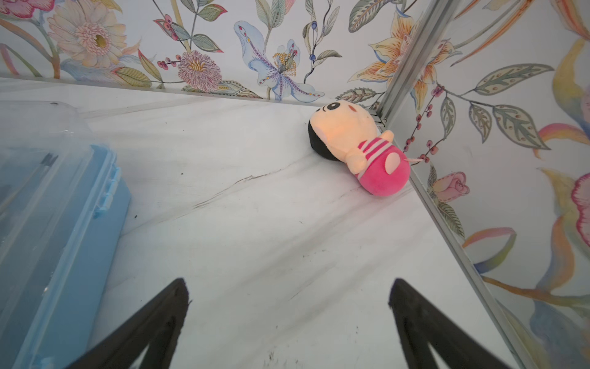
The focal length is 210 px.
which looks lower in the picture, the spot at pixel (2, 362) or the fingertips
the spot at pixel (2, 362)
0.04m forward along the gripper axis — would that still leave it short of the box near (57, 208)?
yep
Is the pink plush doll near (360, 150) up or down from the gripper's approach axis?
down
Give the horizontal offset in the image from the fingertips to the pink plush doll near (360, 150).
right: 0.116m
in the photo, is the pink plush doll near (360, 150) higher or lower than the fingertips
higher
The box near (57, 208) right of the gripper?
nope
